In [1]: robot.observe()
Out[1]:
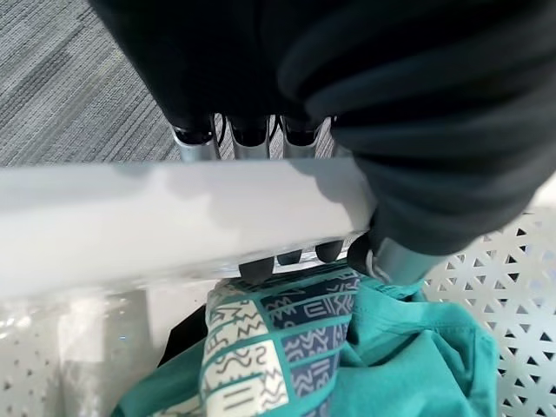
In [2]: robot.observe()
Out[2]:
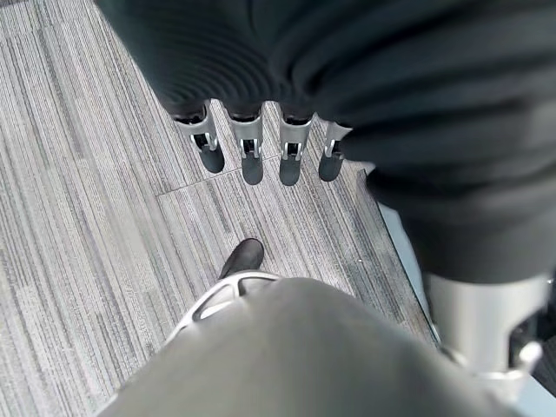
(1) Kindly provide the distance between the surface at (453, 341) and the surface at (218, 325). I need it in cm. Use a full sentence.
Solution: As the crow flies, the surface at (453, 341) to the surface at (218, 325) is 12.5 centimeters.
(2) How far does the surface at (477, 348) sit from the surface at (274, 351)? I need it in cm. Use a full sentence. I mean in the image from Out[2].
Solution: The direct distance between the surface at (274, 351) and the surface at (477, 348) works out to 7.2 centimeters.
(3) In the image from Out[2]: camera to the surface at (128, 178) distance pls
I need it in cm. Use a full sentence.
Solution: The distance from the camera to the surface at (128, 178) comes out to 61.2 centimeters.
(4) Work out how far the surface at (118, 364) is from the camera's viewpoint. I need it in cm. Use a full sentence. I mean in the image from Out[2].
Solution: Looking through the camera, the surface at (118, 364) is about 56.7 centimeters away.
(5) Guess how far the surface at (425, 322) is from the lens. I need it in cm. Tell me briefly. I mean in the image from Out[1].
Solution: The surface at (425, 322) sits 16.2 centimeters from the camera.
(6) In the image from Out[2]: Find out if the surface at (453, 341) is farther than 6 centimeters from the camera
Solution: Yes.
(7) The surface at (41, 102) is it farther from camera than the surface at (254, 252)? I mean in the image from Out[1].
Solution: Yes.
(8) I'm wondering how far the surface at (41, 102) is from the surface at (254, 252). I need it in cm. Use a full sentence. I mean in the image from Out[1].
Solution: The surface at (41, 102) lies at a distance from the surface at (254, 252) of about 61.8 centimeters.
